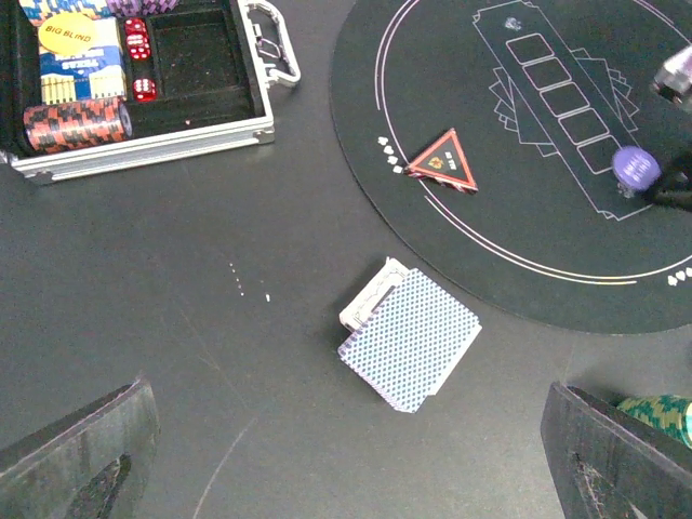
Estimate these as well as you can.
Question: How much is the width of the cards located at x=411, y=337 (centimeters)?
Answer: It measures about 8.9cm.

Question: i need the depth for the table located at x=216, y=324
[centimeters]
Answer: Close to 33.0cm.

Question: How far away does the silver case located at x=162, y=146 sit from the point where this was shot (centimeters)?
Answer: The camera is 35.0cm from the silver case located at x=162, y=146.

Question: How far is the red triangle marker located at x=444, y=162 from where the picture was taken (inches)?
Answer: It's 15.2in away.

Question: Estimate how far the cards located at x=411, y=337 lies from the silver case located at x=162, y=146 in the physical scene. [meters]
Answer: Roughly 0.254m in a straight line.

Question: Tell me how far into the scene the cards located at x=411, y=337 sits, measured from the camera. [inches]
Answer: Its depth is about 12.0in.

